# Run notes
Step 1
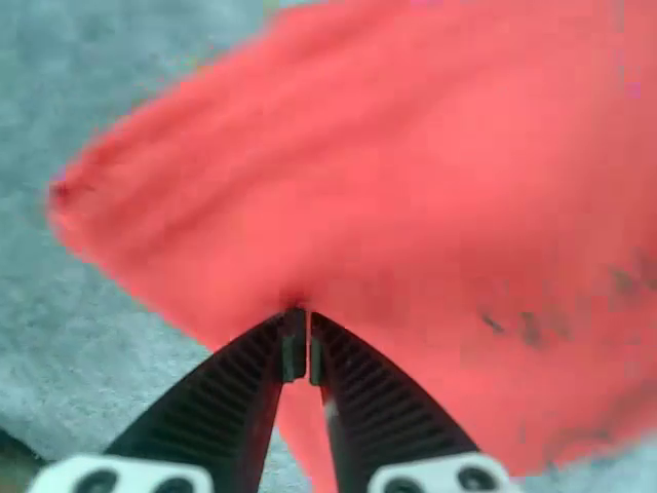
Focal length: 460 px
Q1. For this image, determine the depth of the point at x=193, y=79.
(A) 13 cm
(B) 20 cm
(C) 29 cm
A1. (A) 13 cm

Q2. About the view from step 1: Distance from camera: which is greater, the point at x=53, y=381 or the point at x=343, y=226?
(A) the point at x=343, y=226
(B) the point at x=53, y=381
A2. (B) the point at x=53, y=381

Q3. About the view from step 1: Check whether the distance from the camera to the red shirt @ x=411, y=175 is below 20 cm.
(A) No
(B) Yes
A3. (B) Yes

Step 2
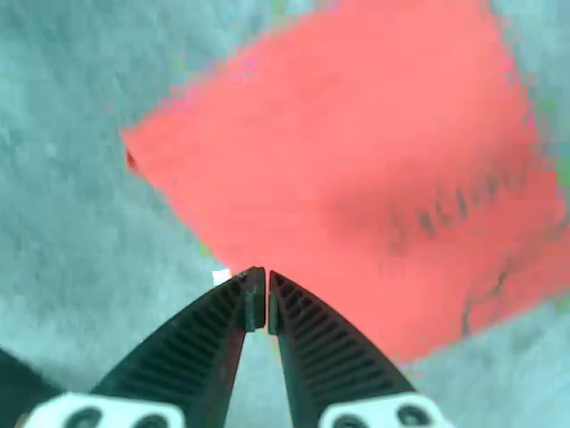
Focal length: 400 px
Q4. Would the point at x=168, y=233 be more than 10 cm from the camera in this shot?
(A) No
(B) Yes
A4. (B) Yes

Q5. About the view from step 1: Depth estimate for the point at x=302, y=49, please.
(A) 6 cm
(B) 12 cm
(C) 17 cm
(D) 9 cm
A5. (B) 12 cm

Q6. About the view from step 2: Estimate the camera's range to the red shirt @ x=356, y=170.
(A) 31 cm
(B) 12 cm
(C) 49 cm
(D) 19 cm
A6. (D) 19 cm

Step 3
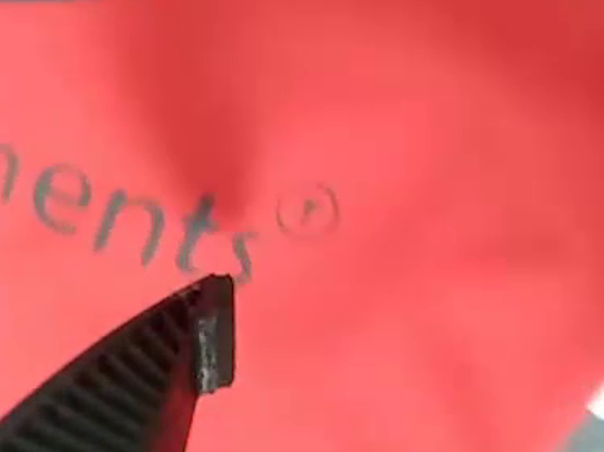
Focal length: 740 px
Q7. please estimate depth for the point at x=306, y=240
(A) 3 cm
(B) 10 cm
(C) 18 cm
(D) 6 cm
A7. (C) 18 cm

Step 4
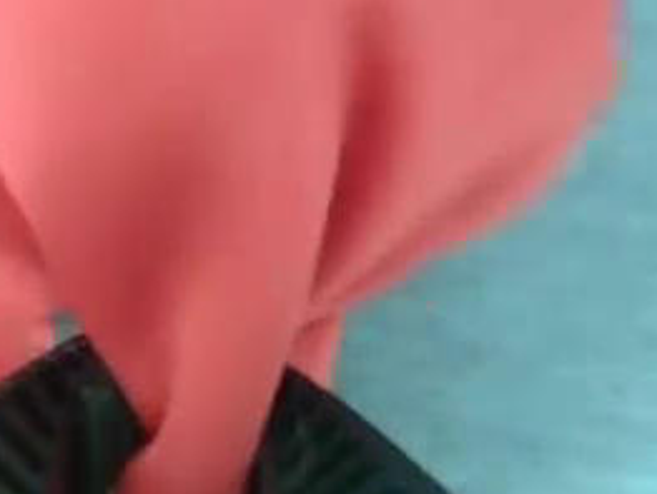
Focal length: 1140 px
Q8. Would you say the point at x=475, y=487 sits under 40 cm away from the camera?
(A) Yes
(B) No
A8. (A) Yes

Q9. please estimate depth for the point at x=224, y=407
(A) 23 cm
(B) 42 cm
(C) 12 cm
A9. (C) 12 cm

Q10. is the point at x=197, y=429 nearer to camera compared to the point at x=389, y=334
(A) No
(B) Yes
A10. (B) Yes

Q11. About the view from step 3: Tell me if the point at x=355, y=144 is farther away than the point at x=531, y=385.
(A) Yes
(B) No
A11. (B) No

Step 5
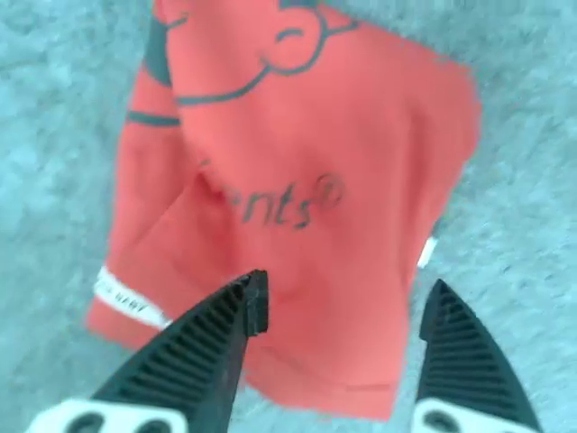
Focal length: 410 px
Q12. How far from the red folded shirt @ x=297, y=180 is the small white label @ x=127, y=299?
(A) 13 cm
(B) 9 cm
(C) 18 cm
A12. (B) 9 cm

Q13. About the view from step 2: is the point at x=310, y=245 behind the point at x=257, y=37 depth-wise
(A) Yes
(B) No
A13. (A) Yes

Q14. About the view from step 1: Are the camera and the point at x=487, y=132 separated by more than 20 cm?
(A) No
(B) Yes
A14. (A) No

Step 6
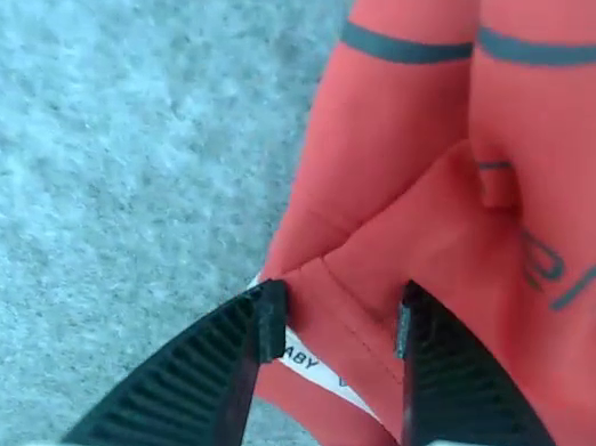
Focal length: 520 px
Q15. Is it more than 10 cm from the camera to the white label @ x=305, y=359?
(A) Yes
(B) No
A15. (A) Yes

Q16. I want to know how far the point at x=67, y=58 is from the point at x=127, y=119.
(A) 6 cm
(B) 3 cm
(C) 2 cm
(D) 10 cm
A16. (C) 2 cm

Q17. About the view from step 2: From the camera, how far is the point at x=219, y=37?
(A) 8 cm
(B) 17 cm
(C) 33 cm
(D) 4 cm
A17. (B) 17 cm

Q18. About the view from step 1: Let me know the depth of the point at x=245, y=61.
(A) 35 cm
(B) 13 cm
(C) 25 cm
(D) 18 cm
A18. (B) 13 cm

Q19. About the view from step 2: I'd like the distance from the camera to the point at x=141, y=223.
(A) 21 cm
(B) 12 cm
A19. (A) 21 cm

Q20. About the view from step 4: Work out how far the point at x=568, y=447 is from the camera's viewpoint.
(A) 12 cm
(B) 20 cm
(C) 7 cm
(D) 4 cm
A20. (B) 20 cm

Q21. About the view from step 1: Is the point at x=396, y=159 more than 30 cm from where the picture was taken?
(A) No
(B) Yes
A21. (A) No

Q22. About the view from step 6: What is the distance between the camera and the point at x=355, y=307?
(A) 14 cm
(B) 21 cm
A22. (A) 14 cm

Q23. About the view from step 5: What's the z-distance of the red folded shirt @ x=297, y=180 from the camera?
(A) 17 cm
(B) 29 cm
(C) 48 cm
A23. (A) 17 cm

